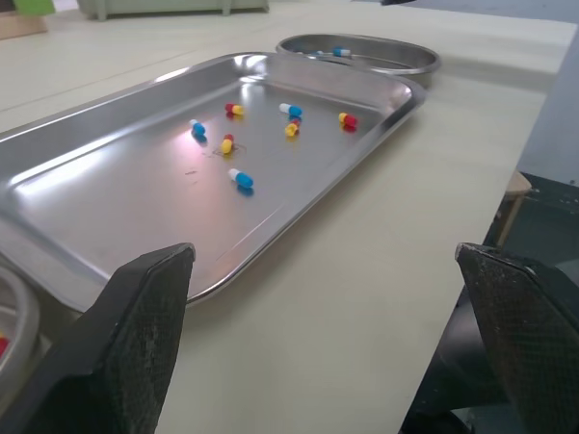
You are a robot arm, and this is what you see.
Is point (195, 163) set back farther from the camera than point (401, 290)? -> Yes
Is the separation between point (490, 290) and the camera under 0.07 meters? -> No
Estimate the distance from the camera to point (161, 123). Give it in metres. Just the number. -> 0.319
which one closer to camera, point (259, 57) or point (386, 256)? -> point (386, 256)
